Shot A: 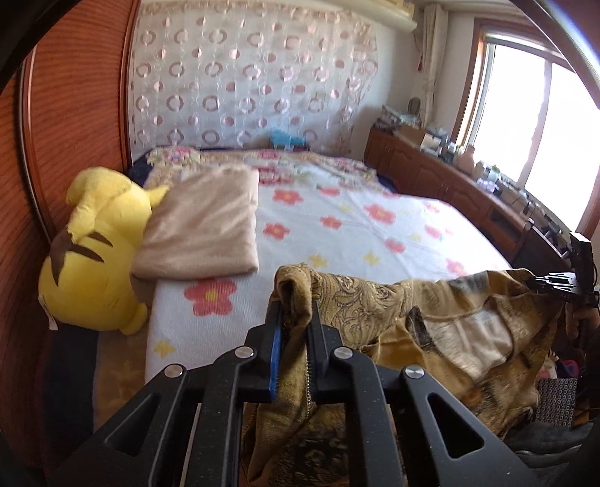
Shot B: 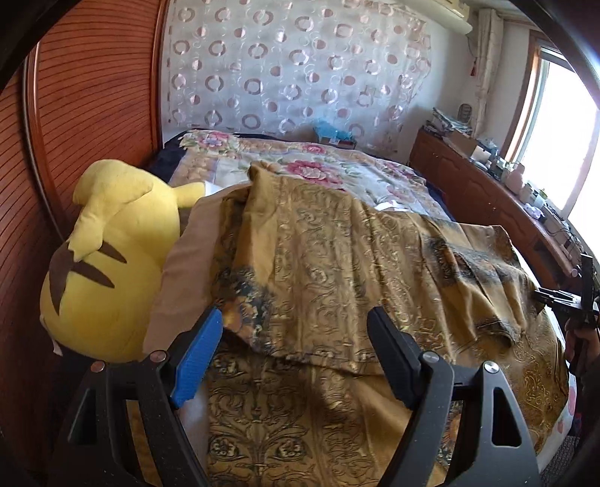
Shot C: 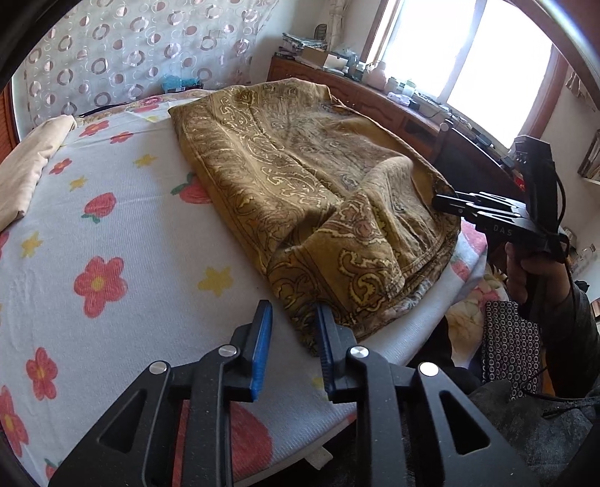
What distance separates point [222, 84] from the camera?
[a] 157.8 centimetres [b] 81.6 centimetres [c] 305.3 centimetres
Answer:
[a] 157.8 centimetres
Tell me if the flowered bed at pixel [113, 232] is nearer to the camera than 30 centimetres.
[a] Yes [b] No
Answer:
[a] Yes
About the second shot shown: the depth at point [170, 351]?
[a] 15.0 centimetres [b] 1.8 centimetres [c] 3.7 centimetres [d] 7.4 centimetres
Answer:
[d] 7.4 centimetres
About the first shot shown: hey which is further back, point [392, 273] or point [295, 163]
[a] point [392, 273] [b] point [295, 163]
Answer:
[b] point [295, 163]
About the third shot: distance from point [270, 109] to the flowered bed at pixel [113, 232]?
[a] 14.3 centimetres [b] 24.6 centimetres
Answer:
[b] 24.6 centimetres
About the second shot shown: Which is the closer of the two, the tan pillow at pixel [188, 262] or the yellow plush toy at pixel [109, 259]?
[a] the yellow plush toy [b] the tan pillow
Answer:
[b] the tan pillow
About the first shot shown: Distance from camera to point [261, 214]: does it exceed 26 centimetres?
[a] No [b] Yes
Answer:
[b] Yes
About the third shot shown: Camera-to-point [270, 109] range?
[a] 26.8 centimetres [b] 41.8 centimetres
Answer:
[a] 26.8 centimetres
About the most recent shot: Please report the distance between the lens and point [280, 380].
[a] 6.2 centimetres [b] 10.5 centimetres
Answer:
[b] 10.5 centimetres
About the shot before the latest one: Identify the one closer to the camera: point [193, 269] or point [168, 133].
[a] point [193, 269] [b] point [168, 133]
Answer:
[a] point [193, 269]
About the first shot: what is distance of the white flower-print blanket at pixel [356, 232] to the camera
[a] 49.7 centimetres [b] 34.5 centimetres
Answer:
[b] 34.5 centimetres
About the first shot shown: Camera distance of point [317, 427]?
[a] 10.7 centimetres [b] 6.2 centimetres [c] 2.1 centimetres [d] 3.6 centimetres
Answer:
[a] 10.7 centimetres
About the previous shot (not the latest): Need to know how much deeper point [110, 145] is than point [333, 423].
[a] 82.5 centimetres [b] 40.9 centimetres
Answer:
[b] 40.9 centimetres
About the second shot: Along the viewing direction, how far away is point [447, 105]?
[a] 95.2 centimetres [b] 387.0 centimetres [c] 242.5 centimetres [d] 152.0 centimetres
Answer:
[d] 152.0 centimetres
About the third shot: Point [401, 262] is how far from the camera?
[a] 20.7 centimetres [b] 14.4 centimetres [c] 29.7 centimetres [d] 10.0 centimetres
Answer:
[b] 14.4 centimetres
